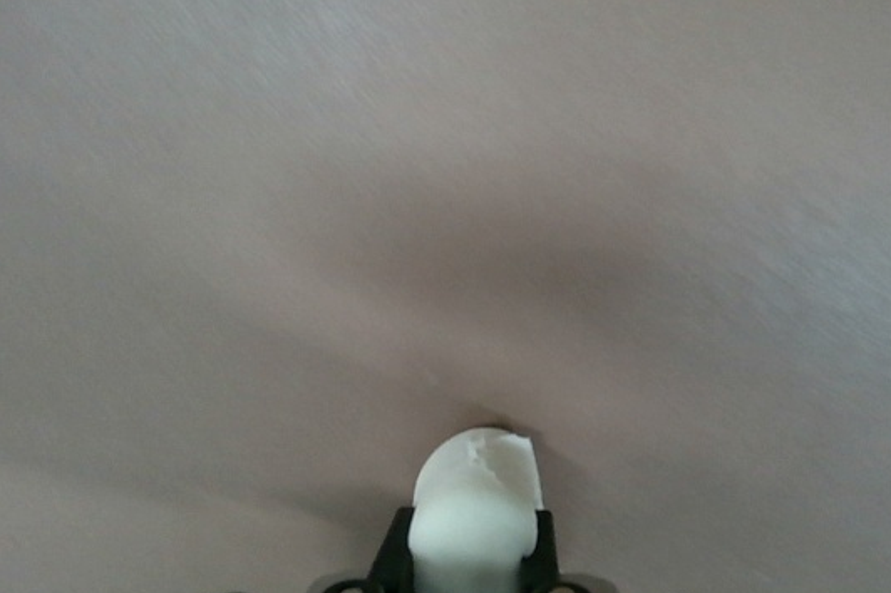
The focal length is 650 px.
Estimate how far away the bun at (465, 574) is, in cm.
13.7
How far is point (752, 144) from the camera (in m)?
0.14
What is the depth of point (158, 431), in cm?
15.4
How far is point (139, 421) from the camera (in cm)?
15.4
